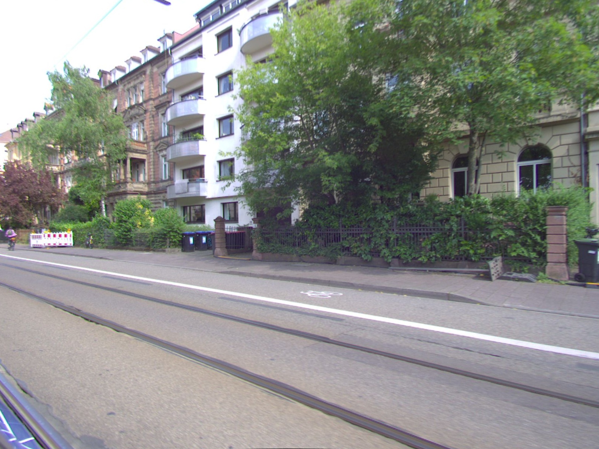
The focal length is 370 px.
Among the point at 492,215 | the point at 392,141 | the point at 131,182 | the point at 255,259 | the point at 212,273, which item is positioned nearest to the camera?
the point at 492,215

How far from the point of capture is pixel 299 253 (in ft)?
45.2

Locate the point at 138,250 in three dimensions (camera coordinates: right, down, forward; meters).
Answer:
(-9.48, 1.48, 21.79)

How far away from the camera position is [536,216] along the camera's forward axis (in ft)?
29.6

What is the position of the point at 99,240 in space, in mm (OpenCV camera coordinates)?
(-13614, 1045, 25186)

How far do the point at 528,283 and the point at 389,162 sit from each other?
16.3 feet

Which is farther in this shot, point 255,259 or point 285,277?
point 255,259

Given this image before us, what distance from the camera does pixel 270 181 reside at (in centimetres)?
1482

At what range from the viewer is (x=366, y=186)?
11.4 m

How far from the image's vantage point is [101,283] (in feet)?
33.4

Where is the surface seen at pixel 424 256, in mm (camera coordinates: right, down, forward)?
(3596, 886, 10832)

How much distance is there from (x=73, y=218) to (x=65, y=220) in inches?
30.0

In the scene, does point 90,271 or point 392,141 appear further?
point 90,271

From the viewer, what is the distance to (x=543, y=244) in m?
8.94

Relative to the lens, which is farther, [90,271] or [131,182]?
[131,182]

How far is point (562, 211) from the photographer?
8.60m

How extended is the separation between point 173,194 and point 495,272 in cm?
2354

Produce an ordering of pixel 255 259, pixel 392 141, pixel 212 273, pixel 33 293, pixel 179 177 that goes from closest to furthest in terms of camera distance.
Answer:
pixel 33 293 < pixel 392 141 < pixel 212 273 < pixel 255 259 < pixel 179 177

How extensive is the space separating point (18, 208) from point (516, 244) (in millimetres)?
44255

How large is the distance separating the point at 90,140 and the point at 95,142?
0.44m

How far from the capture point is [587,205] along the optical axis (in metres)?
9.20

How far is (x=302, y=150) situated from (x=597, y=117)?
10.1m

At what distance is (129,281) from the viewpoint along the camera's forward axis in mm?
10370
